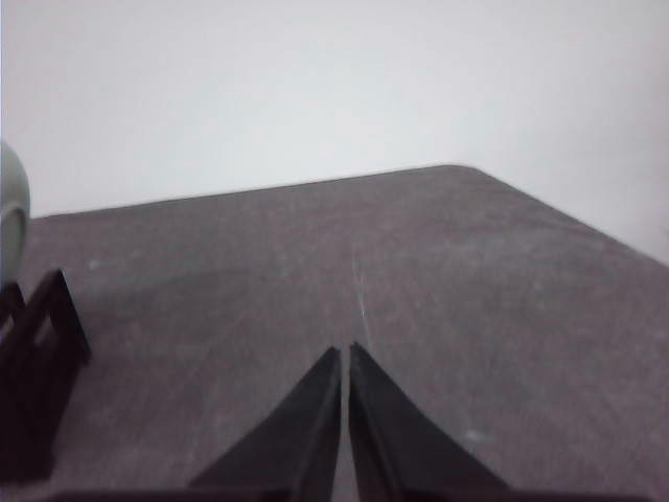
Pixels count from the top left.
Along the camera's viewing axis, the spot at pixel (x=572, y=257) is 489 millimeters out.
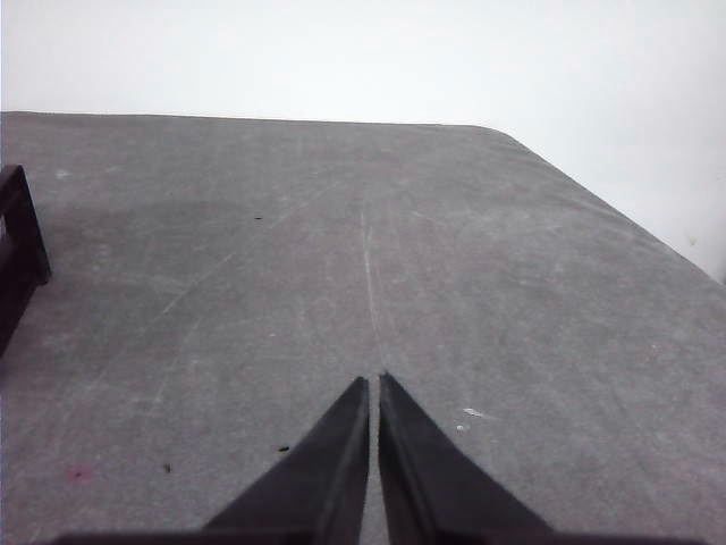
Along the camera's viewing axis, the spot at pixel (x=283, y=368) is 301 millimeters out.
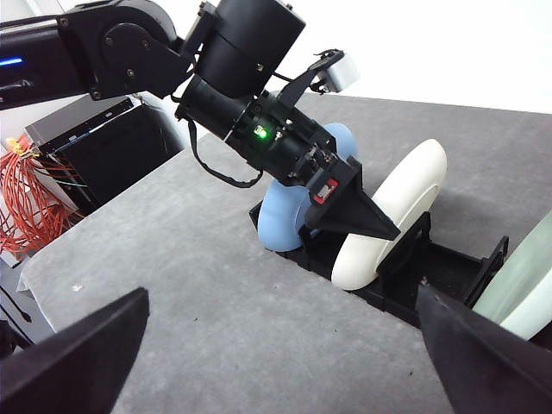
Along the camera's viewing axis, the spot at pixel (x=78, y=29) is 273 millimeters out.
